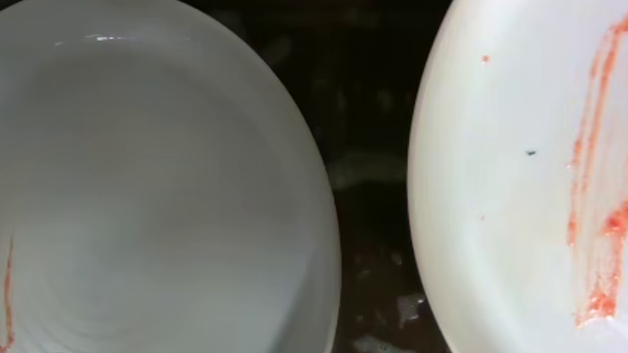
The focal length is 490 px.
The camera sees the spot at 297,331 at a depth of 159 mm.
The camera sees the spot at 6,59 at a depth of 179 mm.
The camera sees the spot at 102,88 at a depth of 180 mm.
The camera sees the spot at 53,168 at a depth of 182 mm.
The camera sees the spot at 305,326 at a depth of 158 mm.
